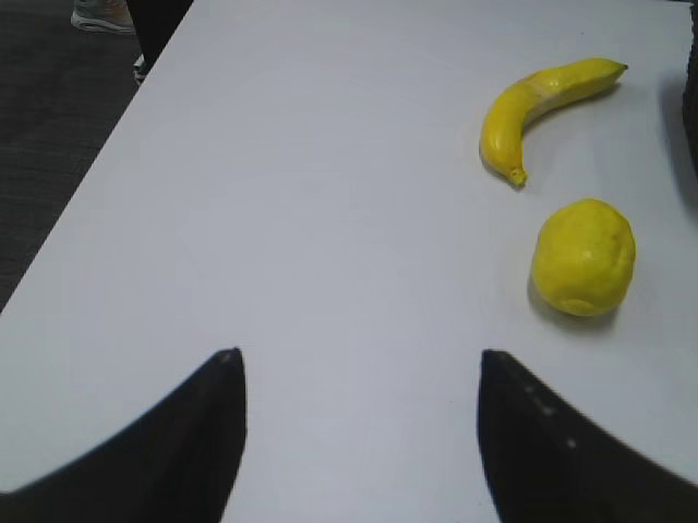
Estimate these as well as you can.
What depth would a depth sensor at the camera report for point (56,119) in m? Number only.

1.810

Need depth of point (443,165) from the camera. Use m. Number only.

0.495

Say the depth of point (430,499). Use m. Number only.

0.316

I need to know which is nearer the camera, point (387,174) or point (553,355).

point (553,355)

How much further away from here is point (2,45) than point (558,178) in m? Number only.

1.636

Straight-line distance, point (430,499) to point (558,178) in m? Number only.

0.298

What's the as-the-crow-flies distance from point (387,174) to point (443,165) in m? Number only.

0.053

